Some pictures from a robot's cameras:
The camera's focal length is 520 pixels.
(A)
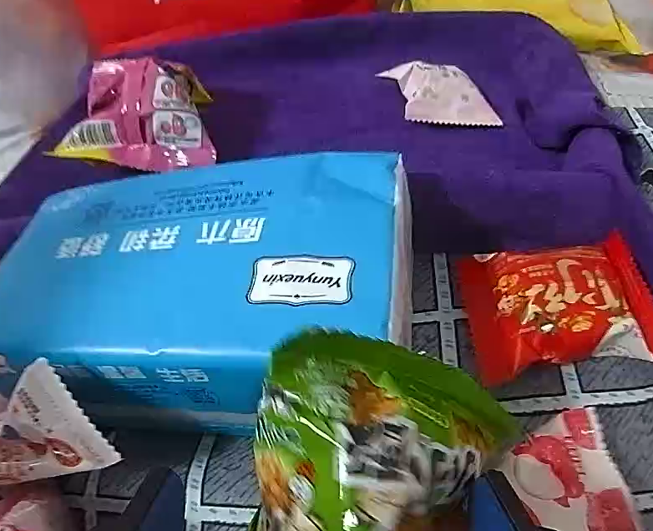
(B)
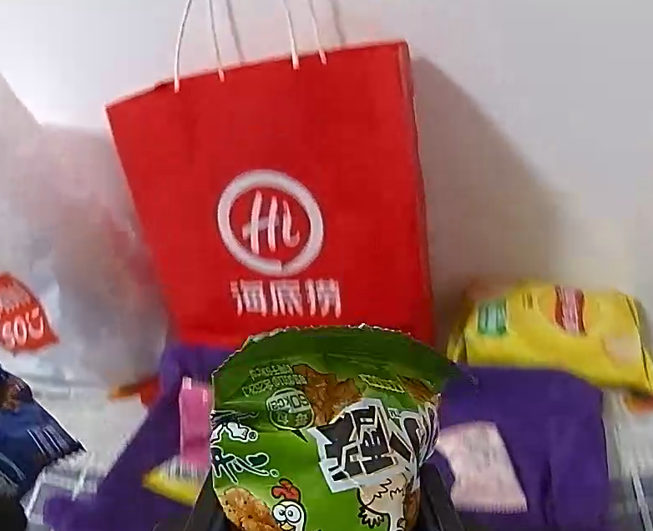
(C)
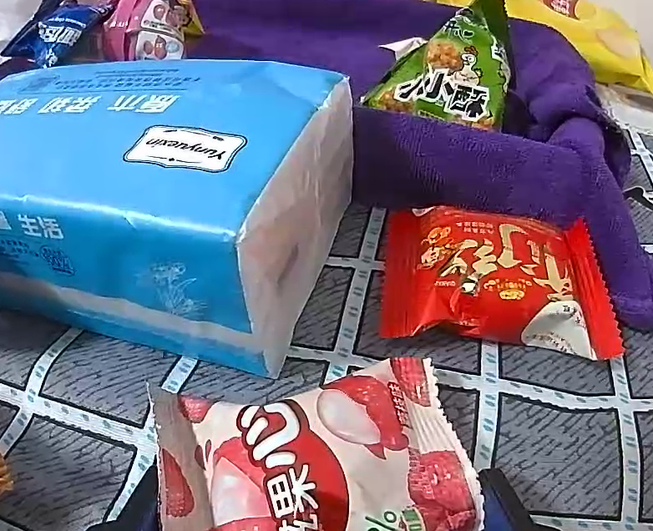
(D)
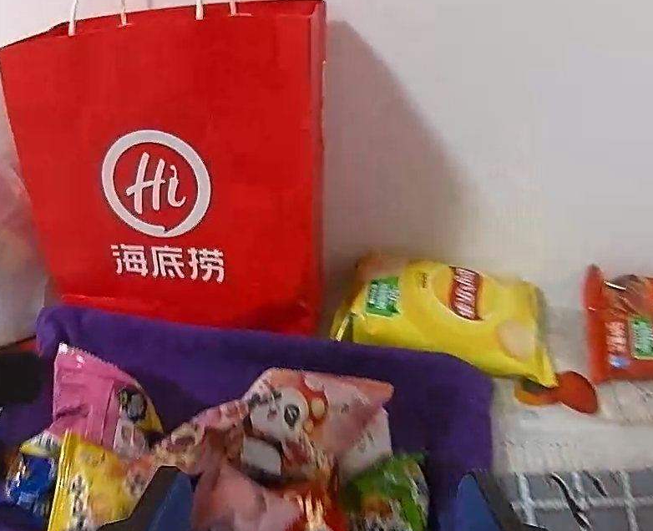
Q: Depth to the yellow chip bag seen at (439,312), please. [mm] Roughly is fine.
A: 417 mm
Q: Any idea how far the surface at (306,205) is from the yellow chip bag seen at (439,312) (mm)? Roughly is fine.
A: 150 mm
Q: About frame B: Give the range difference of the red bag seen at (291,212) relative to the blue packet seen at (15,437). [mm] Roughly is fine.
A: 245 mm
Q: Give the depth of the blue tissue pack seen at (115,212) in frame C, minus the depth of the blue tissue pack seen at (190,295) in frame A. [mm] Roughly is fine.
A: -33 mm
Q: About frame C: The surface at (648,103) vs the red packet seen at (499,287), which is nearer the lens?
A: the red packet seen at (499,287)
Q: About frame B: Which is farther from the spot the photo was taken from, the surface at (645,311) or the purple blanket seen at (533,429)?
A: the surface at (645,311)
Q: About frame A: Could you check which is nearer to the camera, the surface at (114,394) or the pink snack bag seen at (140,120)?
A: the surface at (114,394)
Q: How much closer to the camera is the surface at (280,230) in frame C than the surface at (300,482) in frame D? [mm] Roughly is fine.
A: 150 mm
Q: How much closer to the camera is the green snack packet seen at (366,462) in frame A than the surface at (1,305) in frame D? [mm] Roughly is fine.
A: 311 mm
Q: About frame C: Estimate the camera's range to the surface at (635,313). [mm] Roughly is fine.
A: 146 mm
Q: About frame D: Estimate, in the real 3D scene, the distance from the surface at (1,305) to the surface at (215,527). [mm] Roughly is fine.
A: 291 mm
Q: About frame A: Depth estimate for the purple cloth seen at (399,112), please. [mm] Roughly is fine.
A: 287 mm
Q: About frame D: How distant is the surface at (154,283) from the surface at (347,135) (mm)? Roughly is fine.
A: 201 mm
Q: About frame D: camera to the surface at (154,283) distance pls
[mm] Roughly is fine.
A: 395 mm
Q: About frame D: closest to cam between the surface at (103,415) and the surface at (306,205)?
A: the surface at (103,415)
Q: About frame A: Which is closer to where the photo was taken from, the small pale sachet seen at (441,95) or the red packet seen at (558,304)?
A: the red packet
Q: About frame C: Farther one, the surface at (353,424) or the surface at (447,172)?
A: the surface at (447,172)
